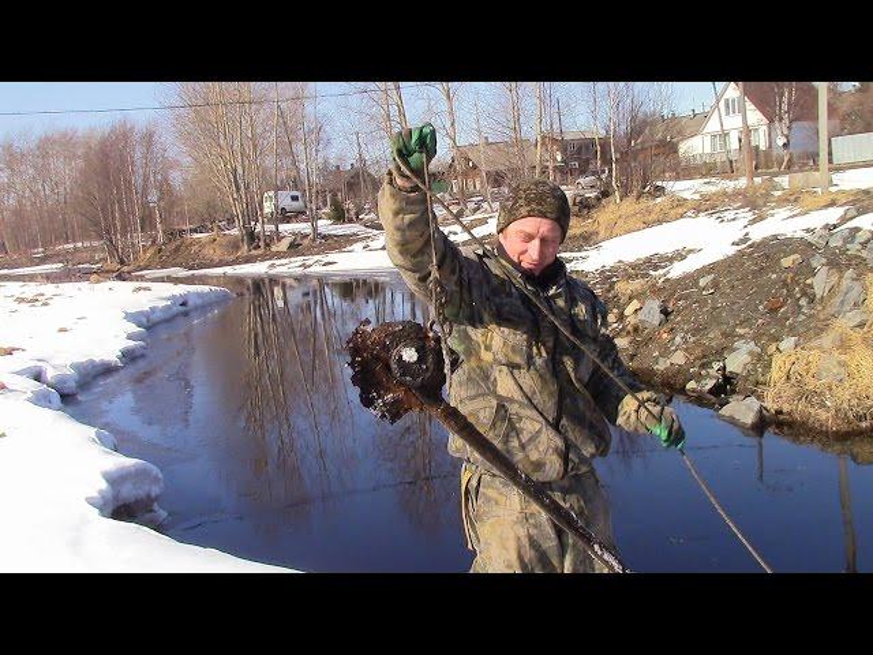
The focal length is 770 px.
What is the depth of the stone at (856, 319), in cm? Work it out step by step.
Edges: (839, 318), (869, 318)
Physical span: about 35.7 cm
Span in the image = 869 - 839 = 30 px
Distance from the camera = focal length * physical span / span in the image = 770 * 35.7 / 30 = 916.3 cm
